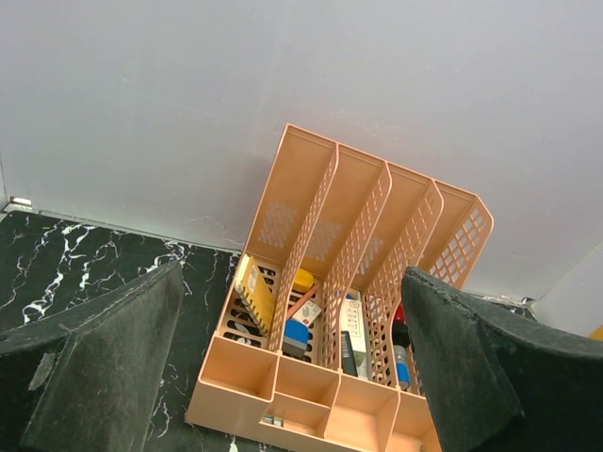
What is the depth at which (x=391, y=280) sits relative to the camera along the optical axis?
0.603 meters

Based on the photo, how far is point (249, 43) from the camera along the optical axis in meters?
0.532

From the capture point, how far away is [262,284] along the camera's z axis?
1.927ft

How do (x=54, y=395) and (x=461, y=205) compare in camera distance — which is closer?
(x=54, y=395)

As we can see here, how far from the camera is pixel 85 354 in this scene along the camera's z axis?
8.1cm

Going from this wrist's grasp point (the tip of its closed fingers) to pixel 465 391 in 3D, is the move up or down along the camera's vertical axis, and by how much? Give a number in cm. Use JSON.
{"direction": "down", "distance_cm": 2.2}

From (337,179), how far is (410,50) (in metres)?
0.224

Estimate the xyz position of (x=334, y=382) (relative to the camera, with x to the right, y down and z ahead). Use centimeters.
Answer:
(4.8, 19.0, 45.3)

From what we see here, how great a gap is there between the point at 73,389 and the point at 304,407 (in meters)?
0.412

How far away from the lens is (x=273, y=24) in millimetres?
520

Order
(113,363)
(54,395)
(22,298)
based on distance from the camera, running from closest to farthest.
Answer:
(54,395), (113,363), (22,298)

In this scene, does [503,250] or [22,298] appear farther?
[503,250]

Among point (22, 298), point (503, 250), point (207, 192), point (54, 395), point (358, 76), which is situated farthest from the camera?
point (503, 250)

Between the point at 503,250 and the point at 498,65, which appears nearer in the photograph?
the point at 498,65

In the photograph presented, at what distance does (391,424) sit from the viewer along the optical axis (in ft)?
1.478

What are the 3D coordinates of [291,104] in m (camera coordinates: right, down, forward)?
(-0.005, -0.197, 0.589)

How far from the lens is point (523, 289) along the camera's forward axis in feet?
2.996

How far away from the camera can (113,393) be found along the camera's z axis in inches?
3.69

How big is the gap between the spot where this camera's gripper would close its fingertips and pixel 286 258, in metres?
0.537

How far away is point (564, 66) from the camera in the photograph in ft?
1.959

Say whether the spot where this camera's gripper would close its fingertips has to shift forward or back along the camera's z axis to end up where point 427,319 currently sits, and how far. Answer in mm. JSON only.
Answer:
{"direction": "back", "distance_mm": 31}

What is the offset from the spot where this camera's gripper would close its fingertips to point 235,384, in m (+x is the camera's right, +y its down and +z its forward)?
(-0.075, 0.182, 0.324)

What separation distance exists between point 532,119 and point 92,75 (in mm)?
725

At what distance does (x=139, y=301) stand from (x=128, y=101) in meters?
0.539

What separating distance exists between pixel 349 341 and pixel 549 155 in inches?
20.81

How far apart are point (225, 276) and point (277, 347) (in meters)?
0.210

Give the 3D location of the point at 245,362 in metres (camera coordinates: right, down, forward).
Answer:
(-0.060, 0.163, 0.451)
